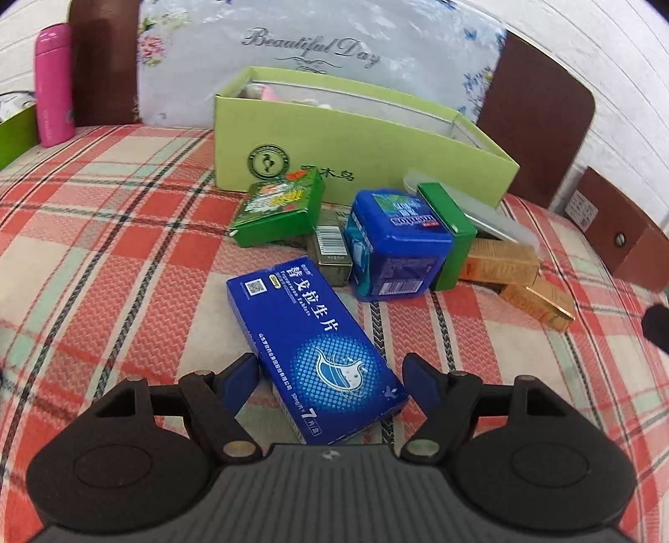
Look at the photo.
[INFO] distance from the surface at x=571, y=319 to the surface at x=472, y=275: 11.4 centimetres.
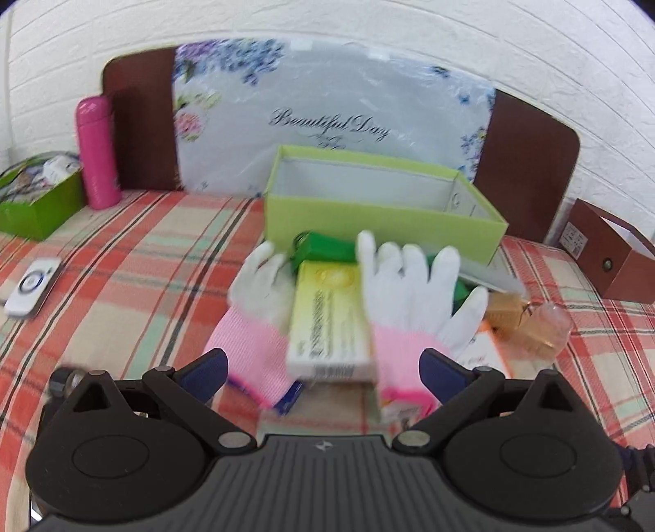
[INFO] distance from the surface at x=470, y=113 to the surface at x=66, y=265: 60.5 centimetres.
